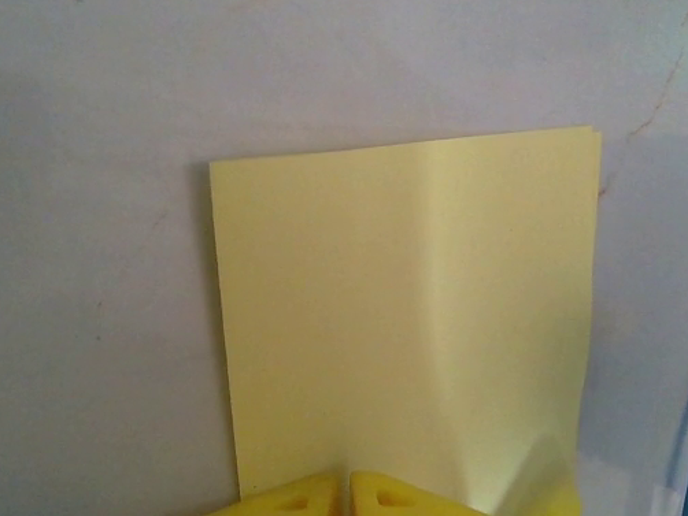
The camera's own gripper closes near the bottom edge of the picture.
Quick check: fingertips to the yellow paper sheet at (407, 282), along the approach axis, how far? The along-axis distance from the fingertips to the yellow paper sheet at (407, 282) works out to 1.6 centimeters.
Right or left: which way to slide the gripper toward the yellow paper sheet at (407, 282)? The yellow paper sheet at (407, 282) is positioned to the gripper's right.
